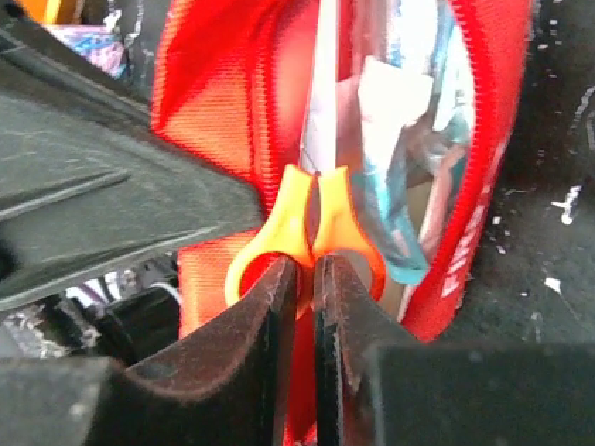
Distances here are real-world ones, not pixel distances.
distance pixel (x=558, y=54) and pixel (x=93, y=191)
Around 164 millimeters
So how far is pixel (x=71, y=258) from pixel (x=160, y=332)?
Around 243 millimeters
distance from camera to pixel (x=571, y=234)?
Around 209 millimeters
